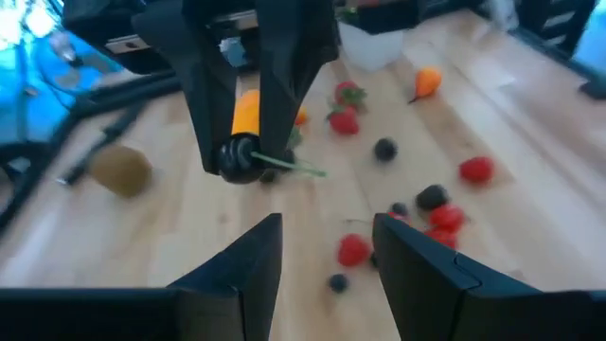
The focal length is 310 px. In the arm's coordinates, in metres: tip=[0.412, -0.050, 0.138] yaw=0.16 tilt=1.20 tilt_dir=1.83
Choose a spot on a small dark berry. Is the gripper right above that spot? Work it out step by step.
Small dark berry: at (337, 282)
Going straight down, the gripper lands: below the image
Offset right in the image ≈ -0.019 m
Offset up in the image ≈ 0.049 m
Image right, in the arm's axes = (cos(yaw), sin(yaw)) = (cos(0.16), sin(0.16)) = (0.987, 0.159)
Image up, in the arm's axes = (-sin(yaw), cos(yaw)) = (-0.159, 0.987)
Move = offset right · image right + offset up · image up = -0.019 · (0.987, 0.159) + 0.049 · (-0.159, 0.987) = (-0.027, 0.045) m
Target = tip + move = (0.412, -0.050) + (-0.027, 0.045) = (0.385, -0.005) m
Distance to move = √((-0.027)² + 0.045²) = 0.052 m
Lined up (within 0.02 m)? 0.052 ≥ 0.02, so no
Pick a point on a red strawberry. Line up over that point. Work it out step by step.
Red strawberry: at (342, 118)
Going straight down, the gripper lands: below the image
Offset right in the image ≈ 0.006 m
Offset up in the image ≈ 0.235 m
Image right, in the arm's axes = (cos(yaw), sin(yaw)) = (cos(0.16), sin(0.16)) = (0.987, 0.159)
Image up, in the arm's axes = (-sin(yaw), cos(yaw)) = (-0.159, 0.987)
Move = offset right · image right + offset up · image up = 0.006 · (0.987, 0.159) + 0.235 · (-0.159, 0.987) = (-0.031, 0.233) m
Target = tip + move = (0.412, -0.050) + (-0.031, 0.233) = (0.381, 0.183) m
Distance to move = √((-0.031)² + 0.233²) = 0.235 m
Lined up before the move (within 0.02 m)? 0.235 ≥ 0.02, so no
